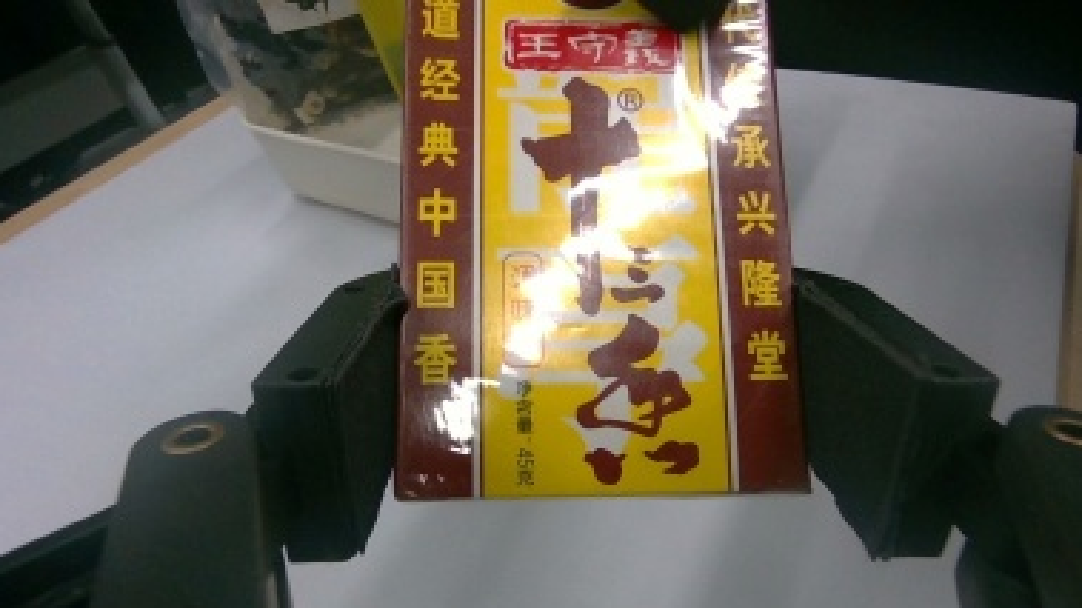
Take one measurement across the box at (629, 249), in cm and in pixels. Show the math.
Actual size ≈ 5.5 cm
Edges: (401, 249), (789, 249)
Size in pixels = 789 − 401 = 388 px
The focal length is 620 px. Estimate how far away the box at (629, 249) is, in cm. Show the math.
Depth = focal length × actual size / size in pixels = 620 × 5.5 / 388 = 8.8 cm
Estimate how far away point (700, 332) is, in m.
0.085
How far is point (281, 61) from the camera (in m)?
0.300
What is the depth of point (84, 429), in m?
0.250
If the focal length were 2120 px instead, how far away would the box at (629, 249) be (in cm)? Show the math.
Depth = focal length × actual size / size in pixels = 2120 × 5.5 / 388 = 30.1 cm
